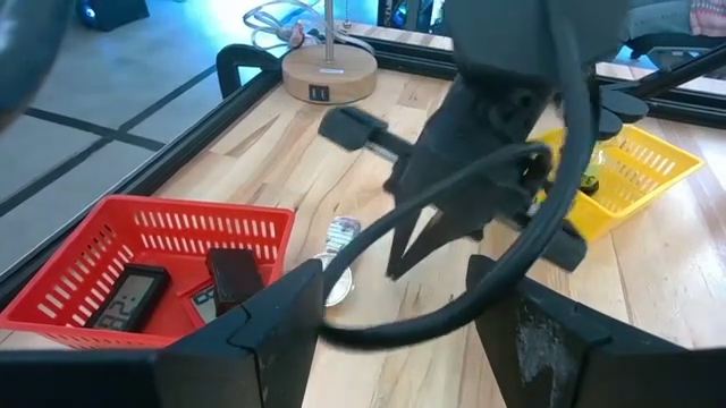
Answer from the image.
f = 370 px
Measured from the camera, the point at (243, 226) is 11.5 in away.
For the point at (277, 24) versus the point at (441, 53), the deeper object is the point at (441, 53).
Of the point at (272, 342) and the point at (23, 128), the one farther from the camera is the point at (23, 128).
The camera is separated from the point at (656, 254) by 13.4 in.
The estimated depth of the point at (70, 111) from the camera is 80.6 in.
